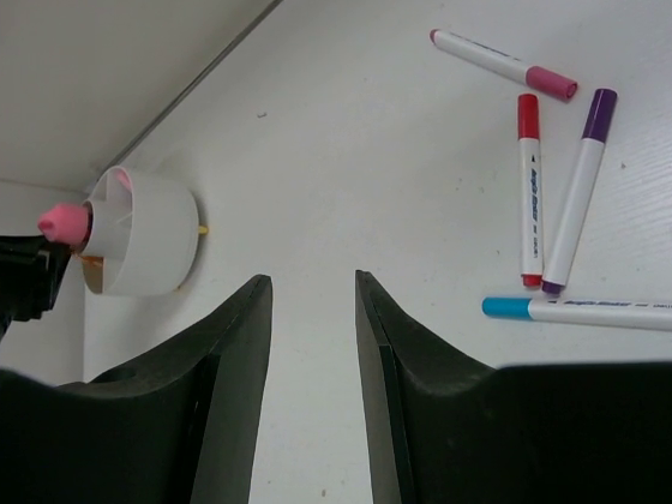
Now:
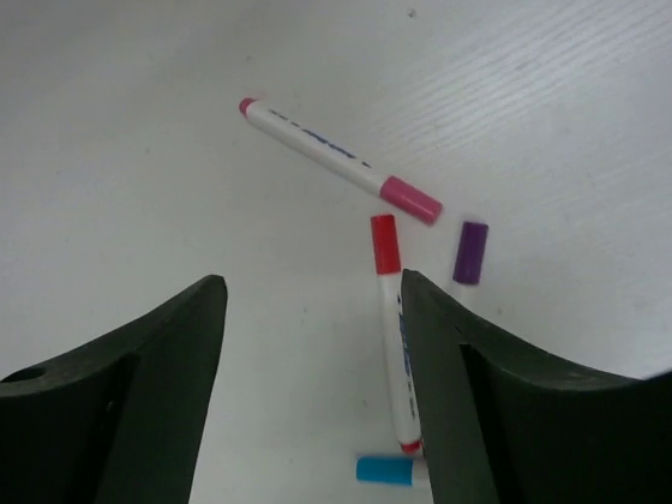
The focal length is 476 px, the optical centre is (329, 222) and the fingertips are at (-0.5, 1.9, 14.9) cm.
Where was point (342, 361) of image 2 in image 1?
[483, 215]
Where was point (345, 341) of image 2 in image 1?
[487, 199]
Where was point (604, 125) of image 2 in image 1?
out of view
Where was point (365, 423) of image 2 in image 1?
[496, 267]
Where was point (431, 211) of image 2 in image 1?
[567, 90]
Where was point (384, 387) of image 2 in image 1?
[517, 234]
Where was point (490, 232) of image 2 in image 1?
[618, 98]
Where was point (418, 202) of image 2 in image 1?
[556, 84]
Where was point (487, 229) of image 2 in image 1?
[616, 96]
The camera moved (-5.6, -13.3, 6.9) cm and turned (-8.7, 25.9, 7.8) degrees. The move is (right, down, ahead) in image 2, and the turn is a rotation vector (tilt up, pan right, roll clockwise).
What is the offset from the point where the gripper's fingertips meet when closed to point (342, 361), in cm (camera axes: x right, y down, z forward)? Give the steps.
In image 1: (483, 215)
Lens distortion: small
Without the rotation = (483, 215) rotated by (8.7, -25.9, -7.8) degrees = (256, 137)
Shift in y = 137 - 361 = -224 px
Pixels from centre = 137 - 222 = -85 px
Depth = (focal length × move down - pixels from centre × move ahead) / shift = (476 × (-13.3) - (-85) × 6.9) / (-224) = (-6330.8 - (-586.5)) / (-224) = -5744.3 / (-224) = 25.6 cm
Right of the camera = (x - centre x) × depth / focal length = (342 - 329) × 25.6 / 476 = 0.7 cm
Down from the camera = (y - centre y) × depth / focal length = (361 - 222) × 25.6 / 476 = 7.5 cm
From the fingertips = (right, down, depth) - fingertips = (0.7, 7.5, 25.6) - (-0.5, 1.9, 14.9) = (1.2, 5.6, 10.7) cm
Between the fingers? no
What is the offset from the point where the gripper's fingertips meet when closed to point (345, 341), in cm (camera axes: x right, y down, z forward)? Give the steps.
In image 1: (487, 199)
Lens distortion: small
Without the rotation = (487, 199) rotated by (8.7, -25.9, -7.8) degrees = (258, 121)
Shift in y = 121 - 341 = -220 px
Pixels from centre = 121 - 222 = -101 px
Depth = (focal length × move down - pixels from centre × move ahead) / shift = (476 × (-13.3) - (-101) × 6.9) / (-220) = (-6330.8 - (-696.9)) / (-220) = -5633.9 / (-220) = 25.6 cm
Right of the camera = (x - centre x) × depth / focal length = (345 - 329) × 25.6 / 476 = 0.9 cm
Down from the camera = (y - centre y) × depth / focal length = (341 - 222) × 25.6 / 476 = 6.4 cm
From the fingertips = (right, down, depth) - fingertips = (0.9, 6.4, 25.6) - (-0.5, 1.9, 14.9) = (1.4, 4.5, 10.7) cm
Between the fingers? no
